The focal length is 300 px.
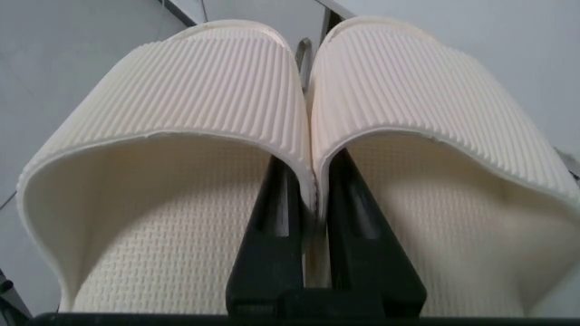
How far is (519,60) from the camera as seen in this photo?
1.231ft

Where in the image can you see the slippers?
(182,118)

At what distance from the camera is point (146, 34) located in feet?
4.18

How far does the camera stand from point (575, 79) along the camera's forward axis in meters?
0.36

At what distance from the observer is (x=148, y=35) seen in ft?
4.15

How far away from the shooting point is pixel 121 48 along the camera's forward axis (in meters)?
1.30

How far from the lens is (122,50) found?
1292 mm

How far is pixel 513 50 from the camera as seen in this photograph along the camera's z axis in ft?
1.23
